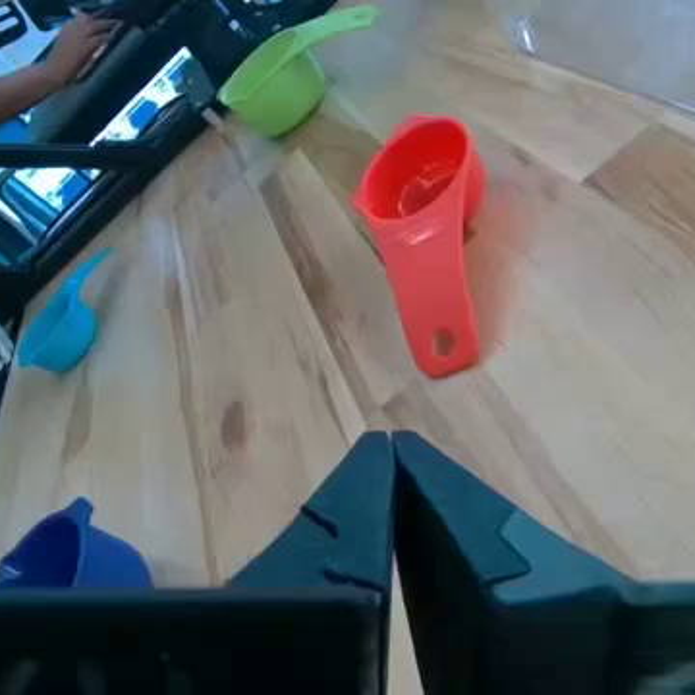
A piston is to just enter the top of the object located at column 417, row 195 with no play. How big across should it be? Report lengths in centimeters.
6cm
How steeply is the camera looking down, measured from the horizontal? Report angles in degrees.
37 deg
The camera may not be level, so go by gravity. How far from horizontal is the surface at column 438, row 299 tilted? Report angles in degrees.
20 deg
